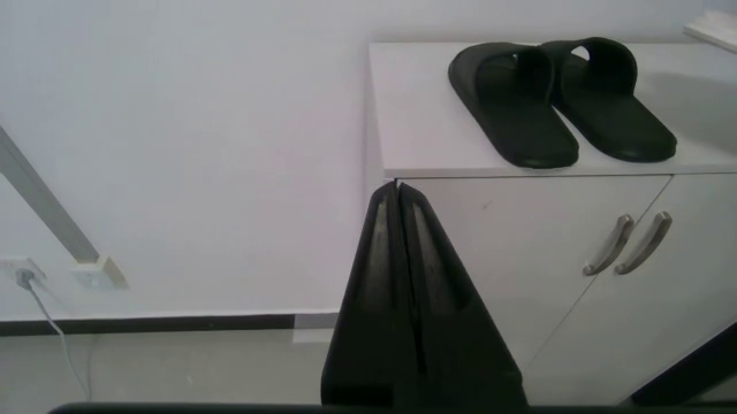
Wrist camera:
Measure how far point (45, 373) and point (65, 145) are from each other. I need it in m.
0.721 m
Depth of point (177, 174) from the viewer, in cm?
69.4 cm
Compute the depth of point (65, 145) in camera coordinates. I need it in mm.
638 mm
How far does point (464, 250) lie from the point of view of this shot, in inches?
15.8 in
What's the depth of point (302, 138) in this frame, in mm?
656 mm
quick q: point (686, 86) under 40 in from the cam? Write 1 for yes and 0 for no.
1
